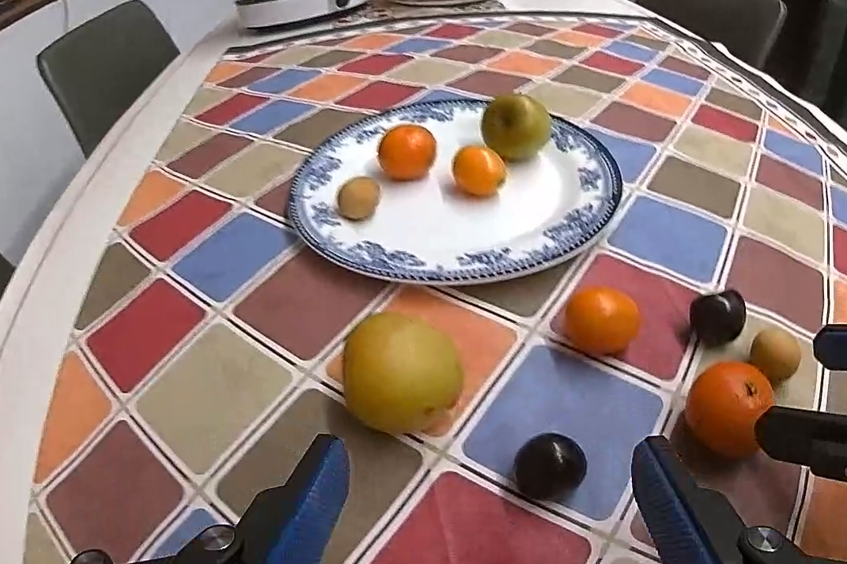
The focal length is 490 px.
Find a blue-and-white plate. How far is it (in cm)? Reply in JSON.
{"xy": [436, 235], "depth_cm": 27.6}
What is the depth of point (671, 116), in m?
0.411
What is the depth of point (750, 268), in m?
0.269
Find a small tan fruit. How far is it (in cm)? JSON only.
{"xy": [774, 352], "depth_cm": 20.0}
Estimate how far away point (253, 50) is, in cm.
57.8
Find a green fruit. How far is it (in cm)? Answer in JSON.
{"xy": [401, 366], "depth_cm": 16.9}
